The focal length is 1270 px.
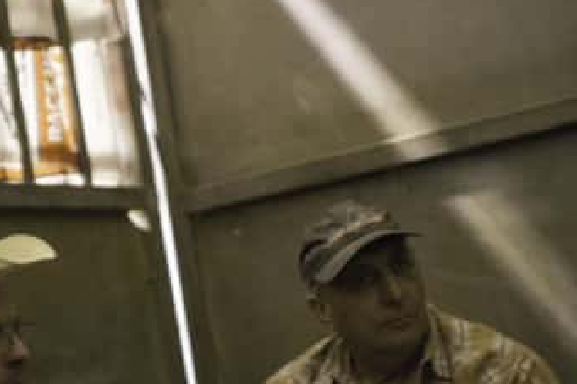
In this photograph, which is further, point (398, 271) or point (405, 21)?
point (405, 21)

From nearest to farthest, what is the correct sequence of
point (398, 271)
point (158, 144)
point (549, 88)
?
point (398, 271) < point (549, 88) < point (158, 144)

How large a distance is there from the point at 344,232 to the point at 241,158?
4.74 feet

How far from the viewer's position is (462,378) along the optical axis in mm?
3273

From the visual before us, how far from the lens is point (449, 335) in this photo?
133 inches

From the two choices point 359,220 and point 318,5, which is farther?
point 318,5

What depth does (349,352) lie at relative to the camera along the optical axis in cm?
346

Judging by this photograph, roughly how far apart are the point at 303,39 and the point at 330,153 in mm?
422

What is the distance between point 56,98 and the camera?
4504mm

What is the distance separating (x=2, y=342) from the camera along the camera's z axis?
3.13 metres

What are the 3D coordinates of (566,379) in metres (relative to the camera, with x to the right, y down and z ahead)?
(0.88, 0.60, 4.08)

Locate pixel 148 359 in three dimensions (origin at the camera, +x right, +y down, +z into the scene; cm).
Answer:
(-52, 62, 461)

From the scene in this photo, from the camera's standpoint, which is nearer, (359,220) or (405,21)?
(359,220)

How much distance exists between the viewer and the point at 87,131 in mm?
4679

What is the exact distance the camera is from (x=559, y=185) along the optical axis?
13.4 feet

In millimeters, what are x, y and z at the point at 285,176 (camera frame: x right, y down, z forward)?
(-13, -53, 4527)

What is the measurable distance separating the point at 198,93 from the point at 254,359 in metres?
1.03

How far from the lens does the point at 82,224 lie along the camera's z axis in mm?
4451

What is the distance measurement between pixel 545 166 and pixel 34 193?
1.67 metres

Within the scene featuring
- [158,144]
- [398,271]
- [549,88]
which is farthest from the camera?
[158,144]

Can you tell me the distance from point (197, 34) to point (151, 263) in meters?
0.89

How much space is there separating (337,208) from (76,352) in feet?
4.32

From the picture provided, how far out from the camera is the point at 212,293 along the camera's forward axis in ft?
15.6
